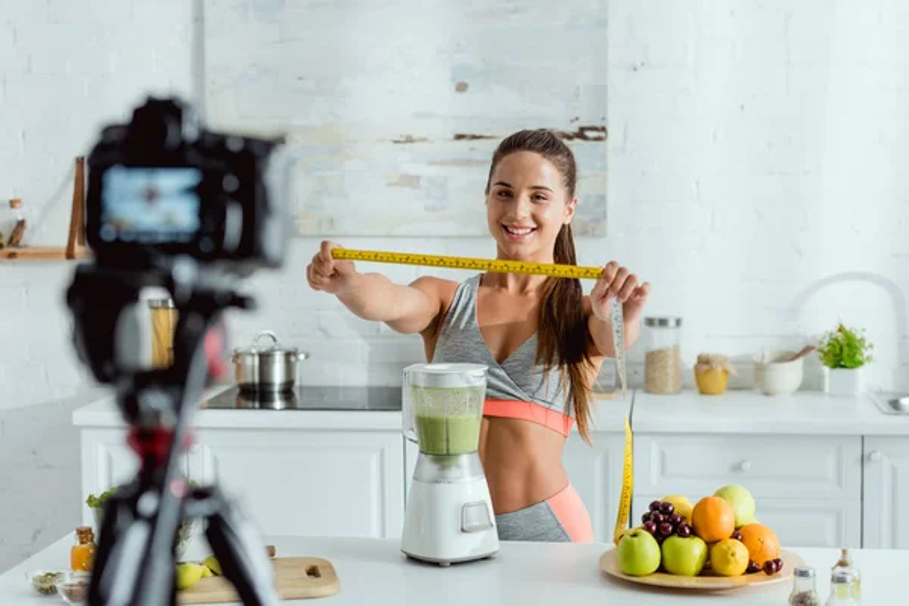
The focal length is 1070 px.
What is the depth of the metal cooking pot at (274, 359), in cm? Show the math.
Opposite edges: (231, 356), (308, 356)
Actual size ≈ 24.2 cm
Size in the image = 308 − 231 = 77 px
Distance = focal length × actual size ÷ size in the image = 1070 × 24.2 ÷ 77 = 336.3 cm
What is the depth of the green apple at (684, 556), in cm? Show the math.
Opposite edges: (661, 556), (707, 556)
Actual size ≈ 6.8 cm
Size in the image = 707 − 661 = 46 px
Distance = focal length × actual size ÷ size in the image = 1070 × 6.8 ÷ 46 = 158.2 cm
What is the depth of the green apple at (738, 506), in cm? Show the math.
Opposite edges: (725, 485), (752, 523)
Actual size ≈ 7.2 cm
Size in the image = √((752 − 725)² + (523 − 485)²) = 47 px
Distance = focal length × actual size ÷ size in the image = 1070 × 7.2 ÷ 47 = 163.9 cm
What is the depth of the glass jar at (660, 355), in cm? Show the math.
Opposite edges: (662, 316), (662, 394)
Actual size ≈ 24.8 cm
Size in the image = 394 − 316 = 78 px
Distance = focal length × actual size ÷ size in the image = 1070 × 24.8 ÷ 78 = 340.2 cm
